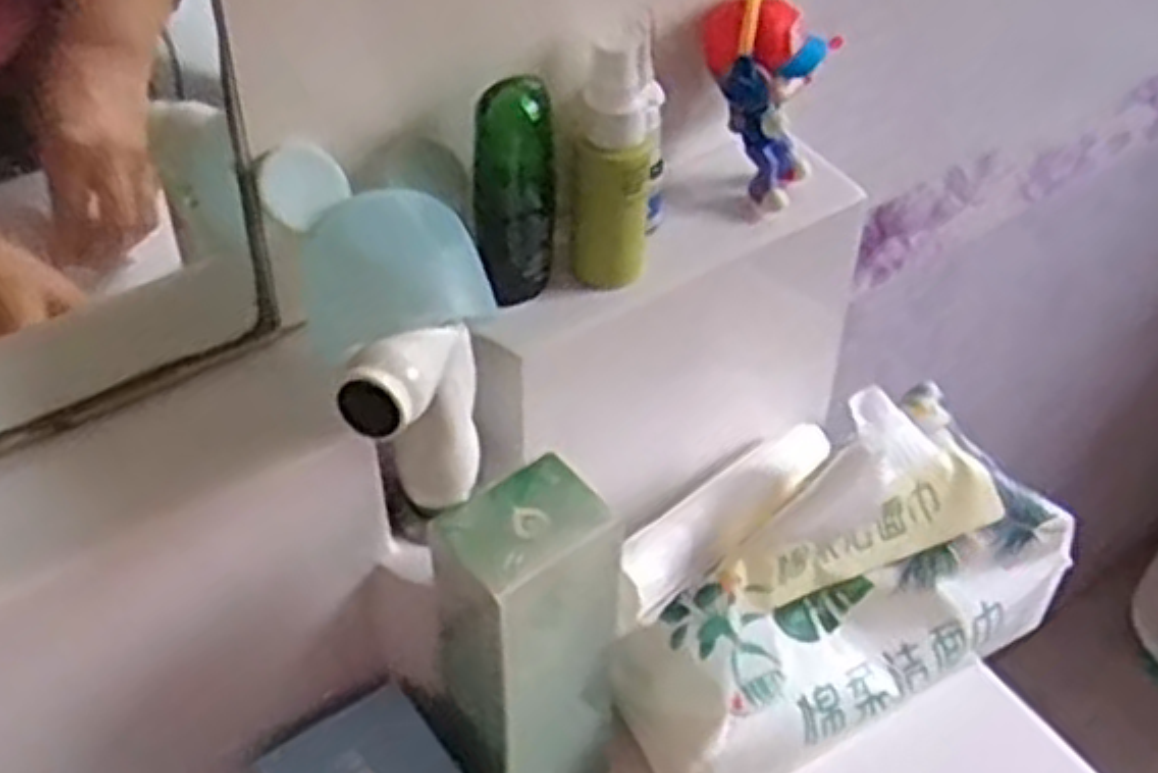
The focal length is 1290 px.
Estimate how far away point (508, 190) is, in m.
0.459
